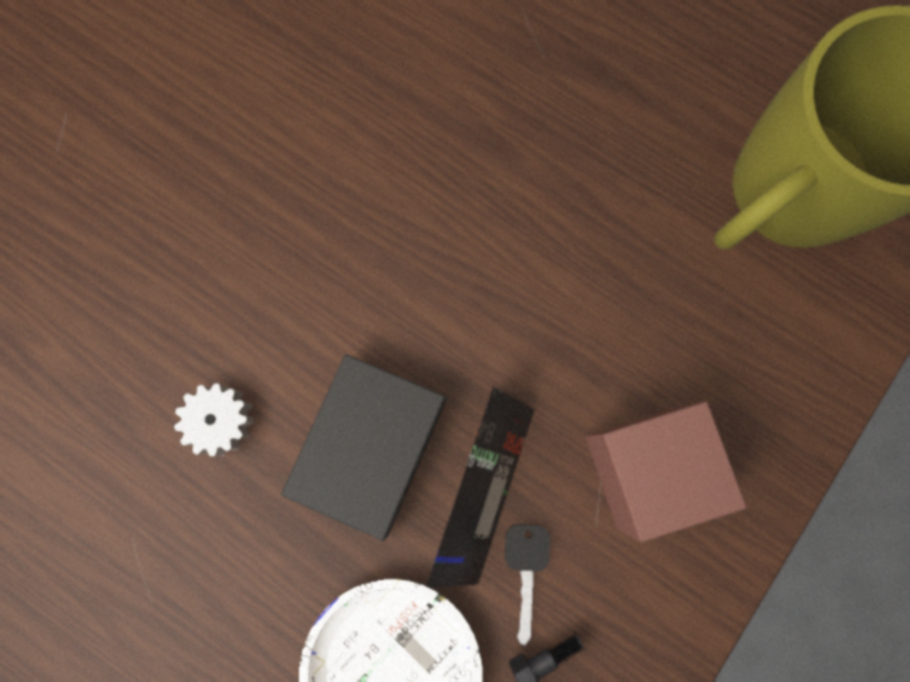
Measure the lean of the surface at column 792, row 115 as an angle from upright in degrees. 0 degrees
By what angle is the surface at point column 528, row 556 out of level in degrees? 0 degrees
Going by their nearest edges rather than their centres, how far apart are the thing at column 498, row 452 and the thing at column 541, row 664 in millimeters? 35mm
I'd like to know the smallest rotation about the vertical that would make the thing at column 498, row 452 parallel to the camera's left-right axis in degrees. 71 degrees
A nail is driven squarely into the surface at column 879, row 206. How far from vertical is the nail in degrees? 89 degrees
